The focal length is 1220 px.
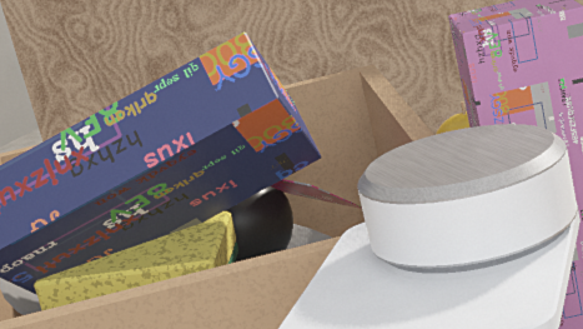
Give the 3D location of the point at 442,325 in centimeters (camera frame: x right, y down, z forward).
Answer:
(5.2, 5.5, 41.5)

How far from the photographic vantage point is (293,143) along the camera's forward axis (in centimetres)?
64.1

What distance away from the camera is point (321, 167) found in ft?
3.081

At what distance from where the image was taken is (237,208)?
0.742 m

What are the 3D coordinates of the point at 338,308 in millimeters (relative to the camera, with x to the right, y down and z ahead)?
(18, 54, 452)

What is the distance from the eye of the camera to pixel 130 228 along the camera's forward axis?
0.644 m

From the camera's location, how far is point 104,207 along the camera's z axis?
0.610 m

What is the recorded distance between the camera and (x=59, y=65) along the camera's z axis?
1.450m

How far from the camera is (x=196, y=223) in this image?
2.218 feet

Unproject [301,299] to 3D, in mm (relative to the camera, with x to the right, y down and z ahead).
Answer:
(4, 52, 470)

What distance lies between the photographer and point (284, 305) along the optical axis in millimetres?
553

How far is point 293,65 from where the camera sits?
136.7 centimetres
